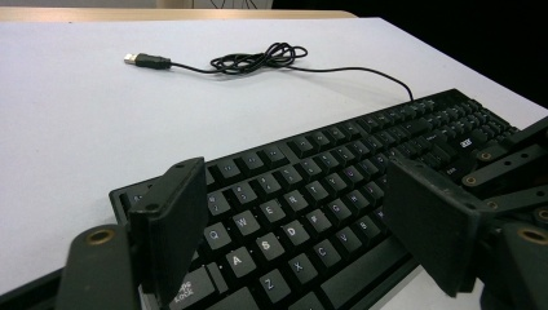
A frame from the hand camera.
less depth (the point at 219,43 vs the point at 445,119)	point at 445,119
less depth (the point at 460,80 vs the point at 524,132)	point at 524,132
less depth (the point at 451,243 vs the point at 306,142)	point at 451,243
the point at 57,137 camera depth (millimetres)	204
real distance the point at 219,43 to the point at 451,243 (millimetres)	363
